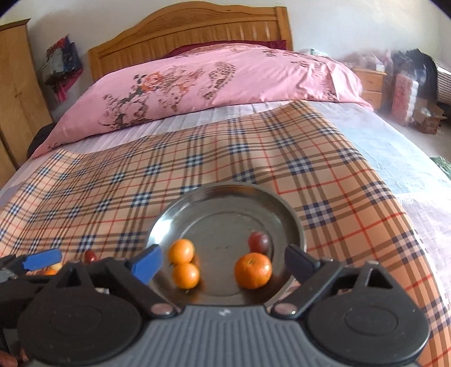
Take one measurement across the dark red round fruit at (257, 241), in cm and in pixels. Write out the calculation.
Real size: about 2.8 cm
Edges: (247, 240), (269, 244)
Size in pixels = sqrt((269 - 247)^2 + (244 - 240)^2) = 22 px
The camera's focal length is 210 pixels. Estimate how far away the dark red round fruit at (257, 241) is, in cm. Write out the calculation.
Depth = focal length * real size / size in pixels = 210 * 2.8 / 22 = 26.7 cm
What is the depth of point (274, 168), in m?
0.354
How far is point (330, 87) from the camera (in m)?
0.753
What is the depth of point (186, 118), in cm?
72.2
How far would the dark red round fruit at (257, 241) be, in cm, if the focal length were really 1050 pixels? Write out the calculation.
Depth = focal length * real size / size in pixels = 1050 * 2.8 / 22 = 133.6 cm
